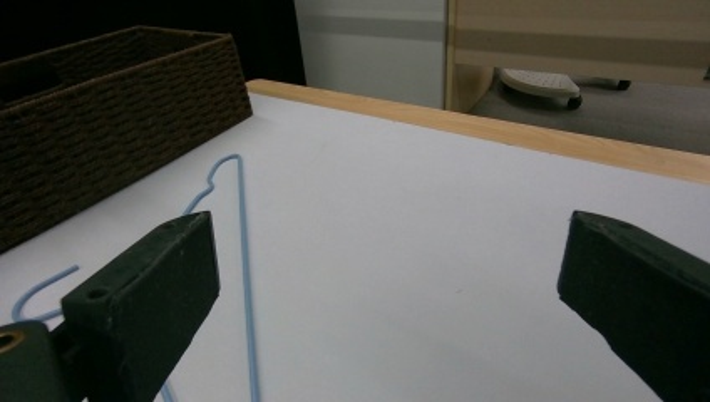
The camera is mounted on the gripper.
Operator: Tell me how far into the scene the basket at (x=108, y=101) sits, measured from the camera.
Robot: approx. 40 centimeters
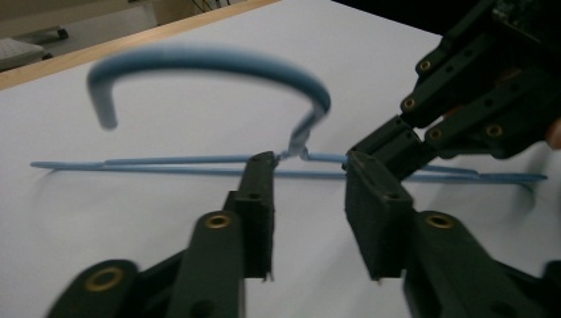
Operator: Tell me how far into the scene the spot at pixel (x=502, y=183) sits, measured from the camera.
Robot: approx. 23 centimeters
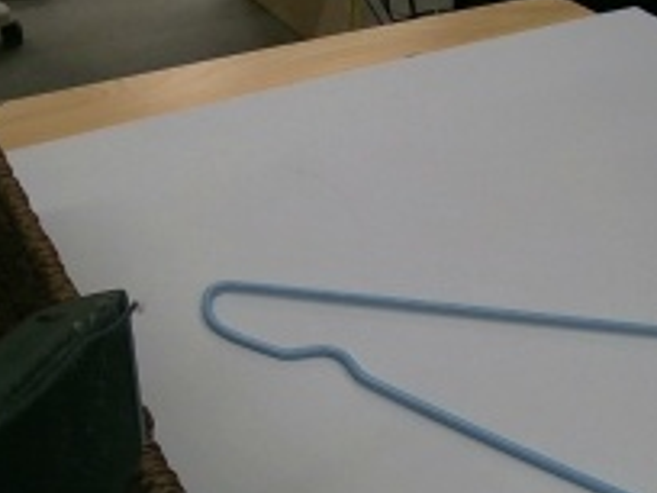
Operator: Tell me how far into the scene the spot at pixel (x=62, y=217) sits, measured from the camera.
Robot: approx. 38 centimeters
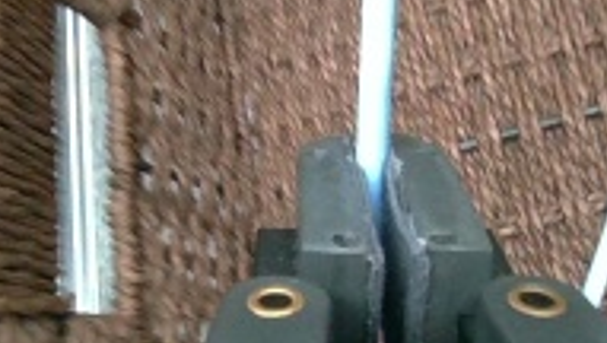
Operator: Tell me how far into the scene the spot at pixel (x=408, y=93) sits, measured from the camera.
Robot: approx. 23 centimeters
